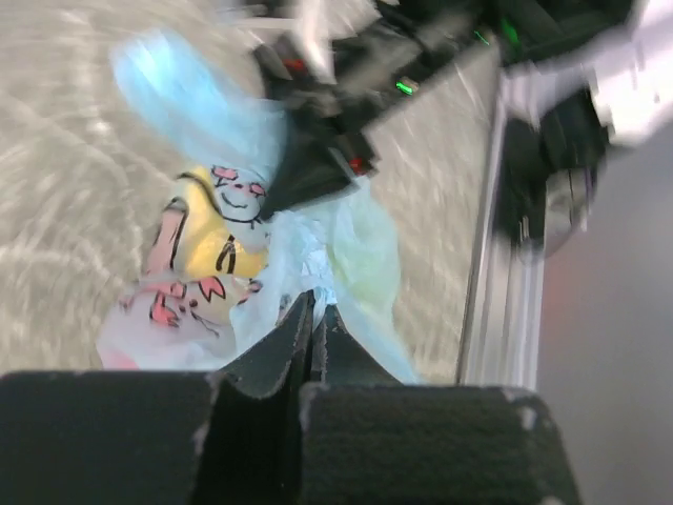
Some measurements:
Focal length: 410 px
Report the depth difference of point 396,169 with respect to point 93,296. Report lengths in millimetres.

Roughly 136 mm.

What depth does the camera see point 549,65 at? Report lengths in millimetres.

Roughly 247 mm.

please estimate depth for point 496,238
Report lengths in millimetres.

Roughly 511 mm.

Estimate the distance between the camera and point 584,130. Report lengths in millimetres.

Roughly 416 mm.

Compute the norm of the vector from point 93,296 to point 396,169. Report lengths in millimetres.

Roughly 353 mm.

distance camera point 119,34
Report lengths in millimetres.

Roughly 456 mm.

Length of the straight line joining point 584,130 and point 496,238? Report lengths in millimetres.

Roughly 152 mm.

